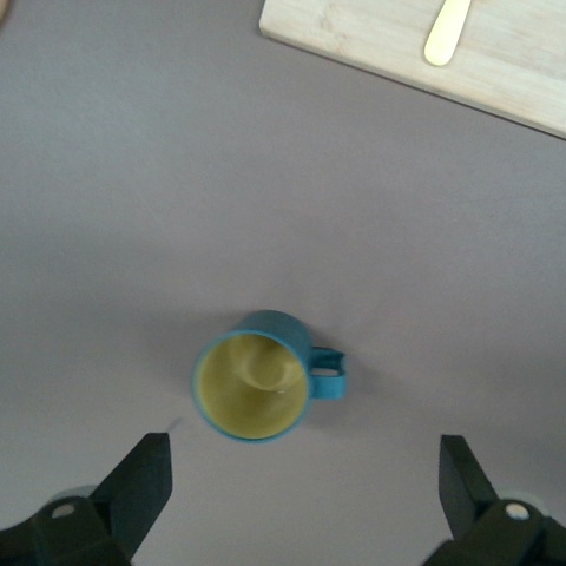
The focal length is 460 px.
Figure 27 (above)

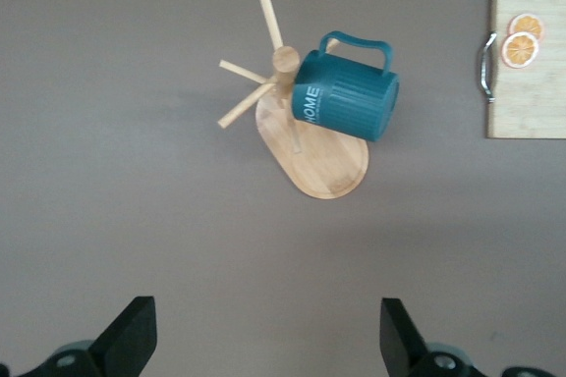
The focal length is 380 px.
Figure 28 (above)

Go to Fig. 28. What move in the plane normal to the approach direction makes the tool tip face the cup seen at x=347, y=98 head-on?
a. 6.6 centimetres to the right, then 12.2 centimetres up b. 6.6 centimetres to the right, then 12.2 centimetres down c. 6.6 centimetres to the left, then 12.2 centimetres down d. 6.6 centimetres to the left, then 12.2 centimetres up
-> a
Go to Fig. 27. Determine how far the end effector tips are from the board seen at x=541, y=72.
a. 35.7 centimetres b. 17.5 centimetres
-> a
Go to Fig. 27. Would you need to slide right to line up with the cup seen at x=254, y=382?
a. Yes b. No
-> b
